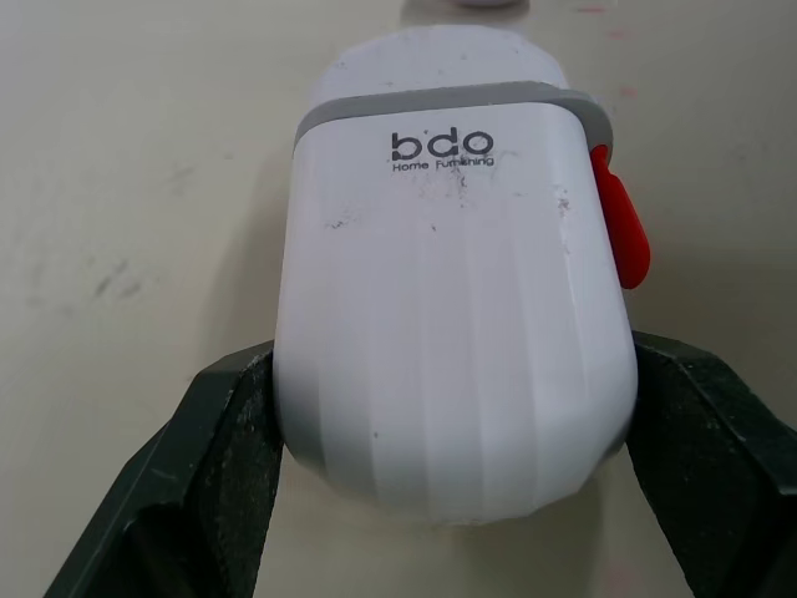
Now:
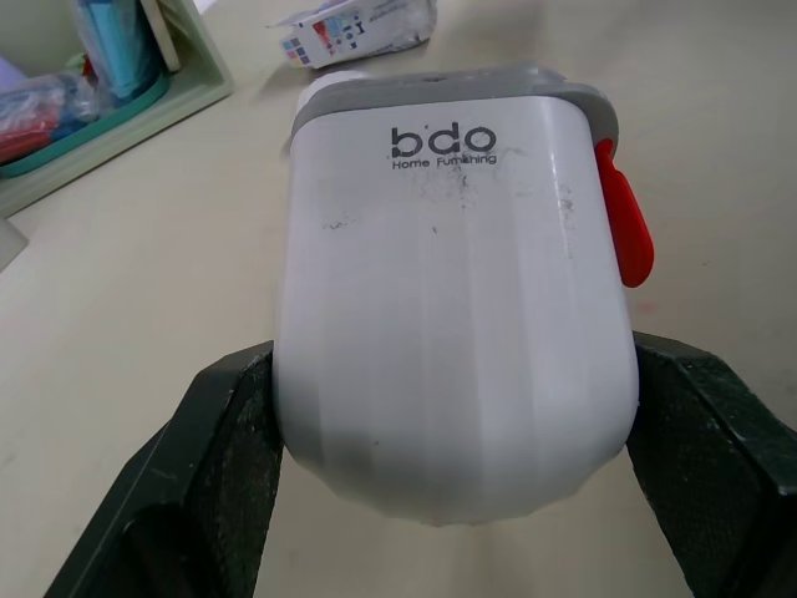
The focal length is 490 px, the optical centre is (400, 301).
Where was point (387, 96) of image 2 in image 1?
moved
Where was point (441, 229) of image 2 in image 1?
moved
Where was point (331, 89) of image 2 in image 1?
moved
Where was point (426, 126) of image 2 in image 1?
moved
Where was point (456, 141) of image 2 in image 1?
moved
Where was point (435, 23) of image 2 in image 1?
out of view
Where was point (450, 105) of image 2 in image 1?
moved
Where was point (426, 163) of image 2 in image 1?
moved
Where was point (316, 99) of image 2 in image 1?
moved
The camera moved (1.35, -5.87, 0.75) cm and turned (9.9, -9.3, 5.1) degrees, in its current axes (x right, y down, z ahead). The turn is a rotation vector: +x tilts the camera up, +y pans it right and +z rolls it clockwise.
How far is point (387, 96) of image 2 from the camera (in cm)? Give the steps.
In image 1: it moved, so can't triangulate
Depth by eye ≈ 9.5 cm
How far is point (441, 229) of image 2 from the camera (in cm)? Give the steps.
In image 1: it moved, so can't triangulate
Depth by eye ≈ 8.1 cm
